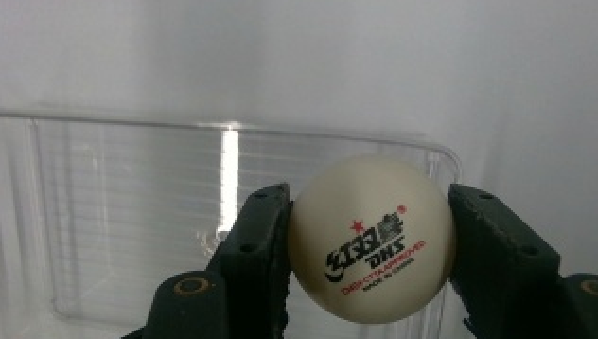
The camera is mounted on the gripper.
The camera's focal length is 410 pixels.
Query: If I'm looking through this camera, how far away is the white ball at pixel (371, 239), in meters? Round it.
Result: Around 0.08 meters
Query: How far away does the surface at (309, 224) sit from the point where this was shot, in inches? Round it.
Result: Around 3 inches
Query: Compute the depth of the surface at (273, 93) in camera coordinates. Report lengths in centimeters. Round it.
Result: Around 24 centimeters
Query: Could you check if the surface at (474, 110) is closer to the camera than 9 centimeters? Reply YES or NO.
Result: NO
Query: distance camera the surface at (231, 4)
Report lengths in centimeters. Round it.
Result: Around 23 centimeters
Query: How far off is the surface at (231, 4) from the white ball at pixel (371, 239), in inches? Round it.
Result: Around 7 inches
